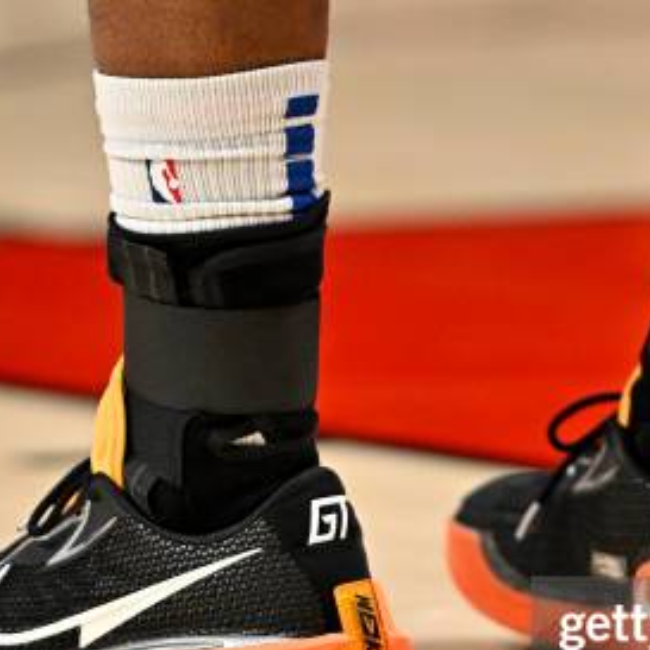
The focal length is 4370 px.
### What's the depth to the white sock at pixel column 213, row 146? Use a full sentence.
Along the camera's viewing axis, the white sock at pixel column 213, row 146 is 2.38 m out.

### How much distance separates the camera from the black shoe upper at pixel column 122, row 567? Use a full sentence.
Along the camera's viewing axis, the black shoe upper at pixel column 122, row 567 is 2.43 m out.

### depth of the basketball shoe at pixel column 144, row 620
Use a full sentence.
The depth of the basketball shoe at pixel column 144, row 620 is 2.42 m.

